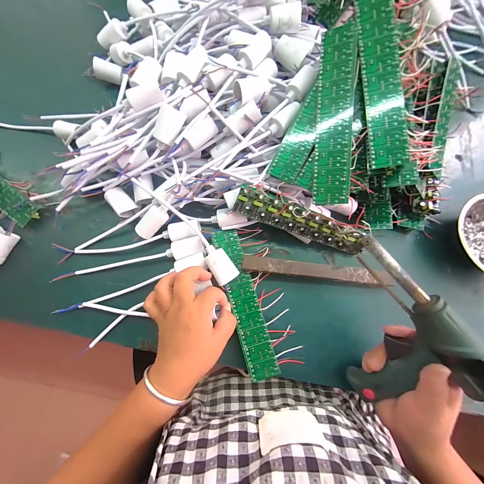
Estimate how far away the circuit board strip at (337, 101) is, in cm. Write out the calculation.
Edge pixels: (339, 26), (329, 204)
Physical span: about 20.5 cm
Span in pixels = sqrt((339 - 329)^2 + (204 - 26)^2) = 178 px
Focal length: about 220 px
Distance = focal length * physical span / span in pixels = 220 * 20.5 / 178 = 25.3 cm
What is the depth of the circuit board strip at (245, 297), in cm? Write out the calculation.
Edge pixels: (221, 230), (266, 378)
Physical span: about 21.4 cm
Span in pixels = sqrt((266 - 221)^2 + (378 - 230)^2) = 155 px
Distance = focal length * physical span / span in pixels = 220 * 21.4 / 155 = 30.4 cm
